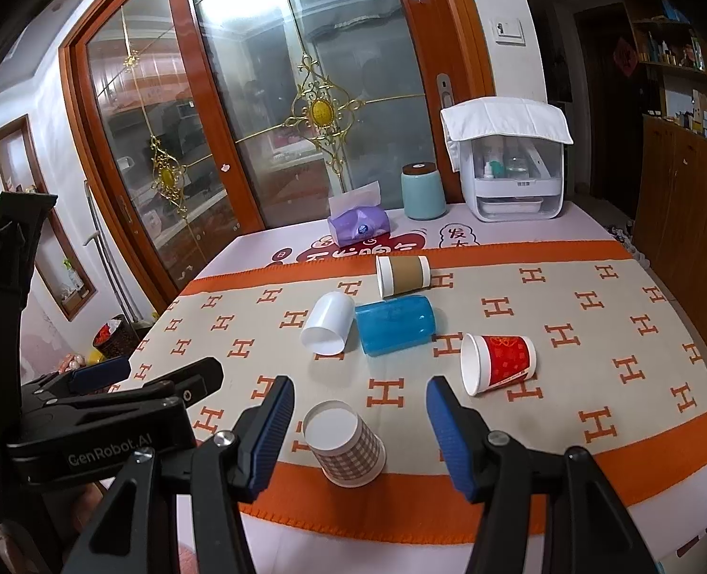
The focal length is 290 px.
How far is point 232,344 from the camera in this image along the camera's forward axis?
484 millimetres

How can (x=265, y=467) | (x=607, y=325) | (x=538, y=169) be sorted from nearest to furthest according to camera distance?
(x=265, y=467) → (x=607, y=325) → (x=538, y=169)

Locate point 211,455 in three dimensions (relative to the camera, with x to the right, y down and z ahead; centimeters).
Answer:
(-4.2, 4.8, 6.6)

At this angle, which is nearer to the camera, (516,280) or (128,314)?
(516,280)

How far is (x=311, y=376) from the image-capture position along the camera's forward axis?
389 mm

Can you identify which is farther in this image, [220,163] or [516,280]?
[220,163]

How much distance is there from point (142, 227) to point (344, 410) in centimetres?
134.9

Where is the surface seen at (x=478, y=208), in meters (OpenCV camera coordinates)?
(0.293, -0.188, 0.624)

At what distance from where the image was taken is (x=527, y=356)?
270 mm

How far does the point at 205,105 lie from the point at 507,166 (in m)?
0.871

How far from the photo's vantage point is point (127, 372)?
167 millimetres

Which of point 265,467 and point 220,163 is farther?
point 220,163

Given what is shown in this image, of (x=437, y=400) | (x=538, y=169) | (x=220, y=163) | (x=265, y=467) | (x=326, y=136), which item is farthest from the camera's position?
(x=220, y=163)

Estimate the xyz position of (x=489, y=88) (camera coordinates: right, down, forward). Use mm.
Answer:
(347, -525, 565)

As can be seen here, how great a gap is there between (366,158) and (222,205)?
0.615m

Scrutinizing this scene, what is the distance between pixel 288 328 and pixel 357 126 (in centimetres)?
59.3

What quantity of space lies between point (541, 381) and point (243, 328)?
0.495m

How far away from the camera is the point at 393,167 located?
79.6 centimetres

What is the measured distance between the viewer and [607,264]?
408 mm

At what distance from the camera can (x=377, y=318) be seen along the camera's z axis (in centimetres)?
37.2

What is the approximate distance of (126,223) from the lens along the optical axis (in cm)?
105.3

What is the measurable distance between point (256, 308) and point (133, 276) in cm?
114.9

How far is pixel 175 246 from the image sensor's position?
1.194m
